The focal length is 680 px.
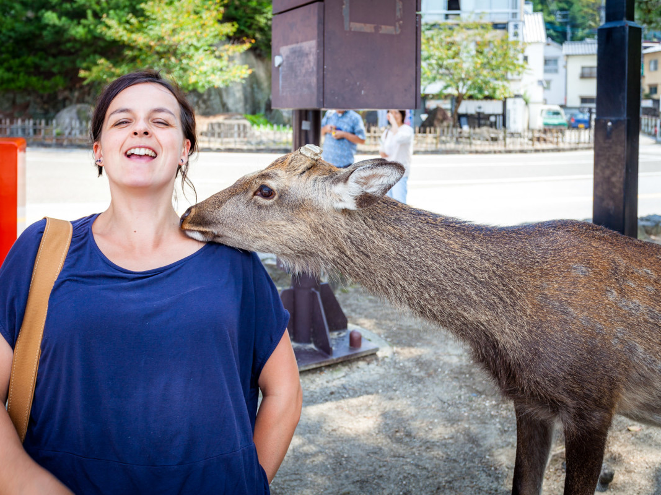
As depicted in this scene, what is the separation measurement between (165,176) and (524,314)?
1574 mm

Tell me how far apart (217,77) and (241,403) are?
22.9m

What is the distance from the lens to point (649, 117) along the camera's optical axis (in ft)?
127

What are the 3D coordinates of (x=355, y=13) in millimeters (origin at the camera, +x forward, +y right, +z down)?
(4751, 172, -1625)

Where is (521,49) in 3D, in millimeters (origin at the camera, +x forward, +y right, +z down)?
(28517, 7951, -8249)

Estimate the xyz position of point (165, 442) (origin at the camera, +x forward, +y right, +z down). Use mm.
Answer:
(1919, -463, 549)

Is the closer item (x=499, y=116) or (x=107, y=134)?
(x=107, y=134)

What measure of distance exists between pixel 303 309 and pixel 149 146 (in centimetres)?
338

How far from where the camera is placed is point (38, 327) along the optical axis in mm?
1870

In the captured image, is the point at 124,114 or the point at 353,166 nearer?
the point at 124,114

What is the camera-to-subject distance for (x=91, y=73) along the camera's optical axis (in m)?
23.8

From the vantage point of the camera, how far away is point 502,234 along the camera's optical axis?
3.12 m

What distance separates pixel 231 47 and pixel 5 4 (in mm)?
8491

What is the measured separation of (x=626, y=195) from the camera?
5224 millimetres

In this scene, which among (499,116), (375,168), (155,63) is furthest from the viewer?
(499,116)

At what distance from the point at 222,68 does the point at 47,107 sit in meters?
9.18

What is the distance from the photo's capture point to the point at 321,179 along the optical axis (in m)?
3.03

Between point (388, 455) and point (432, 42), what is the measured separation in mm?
26403

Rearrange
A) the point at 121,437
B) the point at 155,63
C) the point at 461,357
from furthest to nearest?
1. the point at 155,63
2. the point at 461,357
3. the point at 121,437

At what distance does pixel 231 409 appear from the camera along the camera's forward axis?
6.50 ft

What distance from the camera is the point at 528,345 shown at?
9.16ft

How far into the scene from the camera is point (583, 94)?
52.5 meters

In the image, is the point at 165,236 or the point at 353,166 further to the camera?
the point at 353,166
